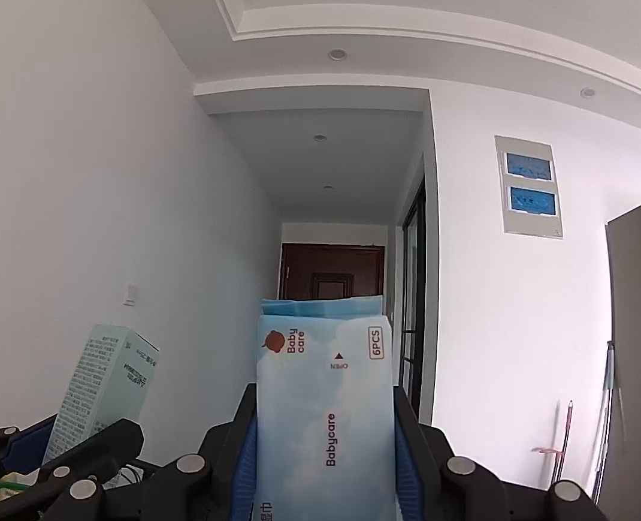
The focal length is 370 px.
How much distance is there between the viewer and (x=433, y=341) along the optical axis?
4.997 feet

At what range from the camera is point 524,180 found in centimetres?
154.9

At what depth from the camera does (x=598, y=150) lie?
5.097ft

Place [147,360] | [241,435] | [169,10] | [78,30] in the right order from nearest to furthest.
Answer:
1. [241,435]
2. [147,360]
3. [78,30]
4. [169,10]

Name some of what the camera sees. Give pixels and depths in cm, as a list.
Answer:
- carton [107, 397]: 12.6 cm

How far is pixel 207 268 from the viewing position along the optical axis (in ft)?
7.211

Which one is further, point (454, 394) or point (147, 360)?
point (454, 394)

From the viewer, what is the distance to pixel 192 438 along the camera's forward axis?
1.901 meters

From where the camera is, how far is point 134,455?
0.125 meters

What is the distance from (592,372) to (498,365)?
0.533 metres

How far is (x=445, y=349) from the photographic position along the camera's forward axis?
1.443 meters

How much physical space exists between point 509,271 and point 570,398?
2.210 ft

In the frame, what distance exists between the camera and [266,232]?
12.137 ft

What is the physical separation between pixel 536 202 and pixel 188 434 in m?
2.223

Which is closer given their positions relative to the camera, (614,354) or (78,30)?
(78,30)

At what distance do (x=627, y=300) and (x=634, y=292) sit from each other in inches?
2.74

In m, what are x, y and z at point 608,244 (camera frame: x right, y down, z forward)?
(1.448, -0.124, 1.440)

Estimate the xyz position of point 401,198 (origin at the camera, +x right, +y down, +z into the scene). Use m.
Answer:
(0.687, -0.533, 3.067)
